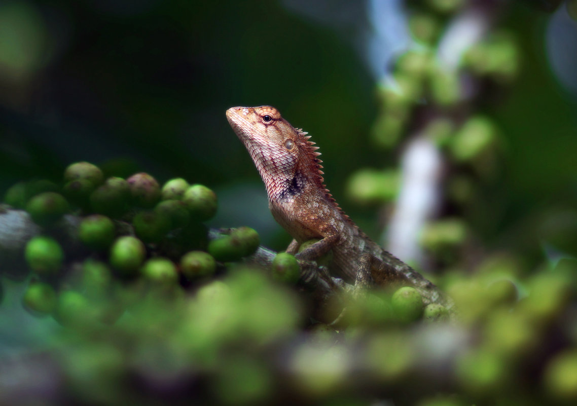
the lizard width ... 2.1 cm.
sensor-to-lizard distance ... 25.1 cm.
